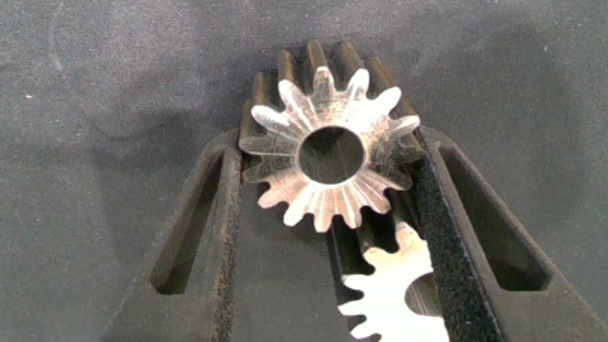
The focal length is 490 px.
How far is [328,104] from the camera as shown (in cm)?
10.4

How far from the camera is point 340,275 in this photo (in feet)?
0.406

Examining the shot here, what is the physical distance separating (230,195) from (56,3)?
6.7cm

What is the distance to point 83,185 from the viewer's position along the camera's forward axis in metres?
0.140

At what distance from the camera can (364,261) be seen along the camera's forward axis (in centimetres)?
12.2

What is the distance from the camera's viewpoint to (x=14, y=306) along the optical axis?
16.2 cm

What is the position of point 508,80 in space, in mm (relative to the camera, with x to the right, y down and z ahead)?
(54, -24, 131)

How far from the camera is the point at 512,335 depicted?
0.070m

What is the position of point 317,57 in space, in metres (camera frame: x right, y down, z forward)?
(0.003, -0.026, 0.112)

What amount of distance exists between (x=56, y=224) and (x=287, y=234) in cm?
7.1

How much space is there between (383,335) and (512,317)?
0.210 feet

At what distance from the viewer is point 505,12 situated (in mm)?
122

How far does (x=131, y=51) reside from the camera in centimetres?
12.2

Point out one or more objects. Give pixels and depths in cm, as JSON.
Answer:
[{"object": "larger gear", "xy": [329, 155], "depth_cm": 11.3}]

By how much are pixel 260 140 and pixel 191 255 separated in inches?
1.26

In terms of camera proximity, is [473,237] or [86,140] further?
[86,140]

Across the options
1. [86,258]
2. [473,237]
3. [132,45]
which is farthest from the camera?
[86,258]

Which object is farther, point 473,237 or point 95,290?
point 95,290
